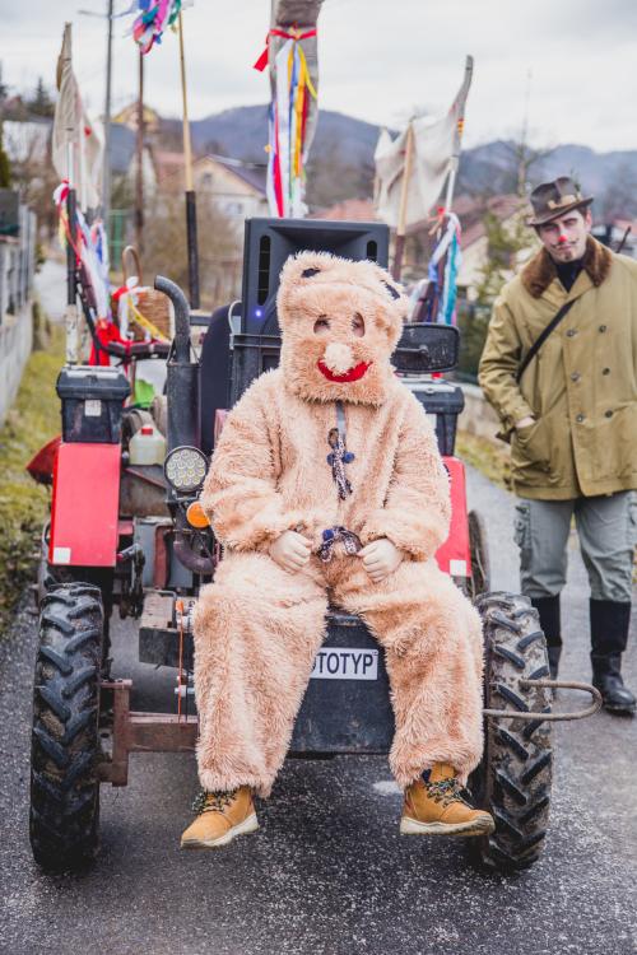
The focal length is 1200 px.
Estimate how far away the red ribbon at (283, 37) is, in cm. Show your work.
Endpoints: (253, 69), (315, 28)
Real span ≈ 42.0 cm
Apparent span = sqrt((315 - 253)^2 + (69 - 28)^2) = 74 px
Distance = focal length * real span / apparent span = 1200 * 42.0 / 74 = 681.1 cm
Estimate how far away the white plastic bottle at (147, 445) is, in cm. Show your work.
Endpoints: (147, 424), (147, 465)
Real span ≈ 18.5 cm
Apparent span = 465 - 424 = 41 px
Distance = focal length * real span / apparent span = 1200 * 18.5 / 41 = 541.5 cm
